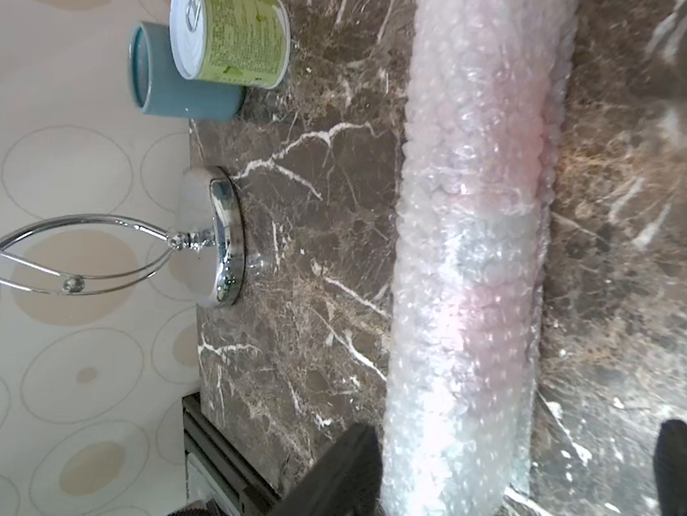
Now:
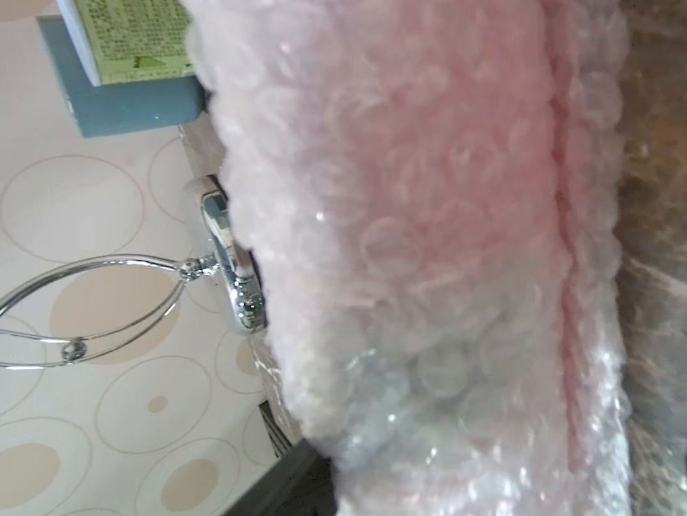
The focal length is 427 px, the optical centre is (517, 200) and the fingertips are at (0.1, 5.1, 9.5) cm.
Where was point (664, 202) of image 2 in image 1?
[560, 182]
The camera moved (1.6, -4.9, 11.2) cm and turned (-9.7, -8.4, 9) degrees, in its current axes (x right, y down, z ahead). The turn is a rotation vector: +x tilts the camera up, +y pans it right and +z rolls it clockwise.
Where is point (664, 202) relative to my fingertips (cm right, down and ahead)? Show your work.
Same point in image 1: (560, 182)
Lens distortion: small
Corrected for the turn = (560, 182) rotated by (9.7, 8.4, -9) degrees = (617, 95)
Disparity in y = 95 − 202 = -107 px
Pixels from centre = 95 − 200 = -105 px
Depth = (focal length × move down − pixels from centre × move ahead) ÷ disparity = (427 × (-4.9) − (-105) × 11.2) ÷ (-107) = (-2092.3 − (-1176)) ÷ (-107) = -916.3 ÷ (-107) = 8.6 cm
Right of the camera = (x − centre x) × depth ÷ focal length = (664 − 517) × 8.6 ÷ 427 = 3.0 cm
Down from the camera = (y − centre y) × depth ÷ focal length = (202 − 200) × 8.6 ÷ 427 = 0.0 cm
Offset = (right, down, depth) − fingertips = (3.0, 0.0, 8.6) − (0.1, 5.1, 9.5) = (2.9, -5.1, -0.9) cm
Is that point where the fingertips would close? no
